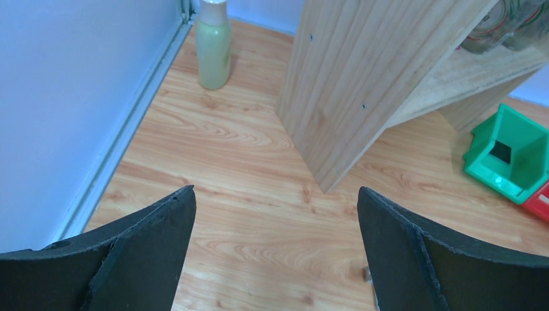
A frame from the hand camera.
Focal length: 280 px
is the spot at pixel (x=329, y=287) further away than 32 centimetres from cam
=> Yep
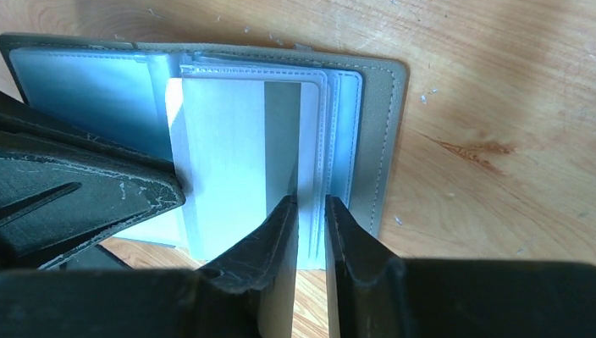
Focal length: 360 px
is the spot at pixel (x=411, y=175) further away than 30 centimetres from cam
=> Nope
